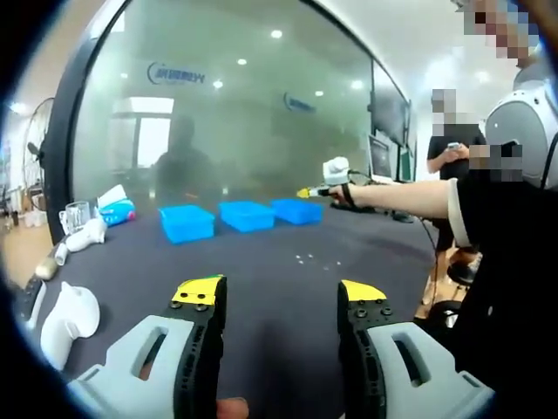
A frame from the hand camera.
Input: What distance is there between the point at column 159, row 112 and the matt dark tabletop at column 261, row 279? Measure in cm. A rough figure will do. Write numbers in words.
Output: sixty-four centimetres
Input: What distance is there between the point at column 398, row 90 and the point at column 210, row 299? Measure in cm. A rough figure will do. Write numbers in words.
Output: one hundred thirty-eight centimetres
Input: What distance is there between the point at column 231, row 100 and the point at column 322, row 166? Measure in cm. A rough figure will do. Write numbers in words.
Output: sixty-three centimetres
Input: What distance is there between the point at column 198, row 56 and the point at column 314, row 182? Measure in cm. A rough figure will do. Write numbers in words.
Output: eighty-eight centimetres
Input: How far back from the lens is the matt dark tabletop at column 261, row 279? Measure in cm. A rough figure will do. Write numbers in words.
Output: twenty-seven centimetres
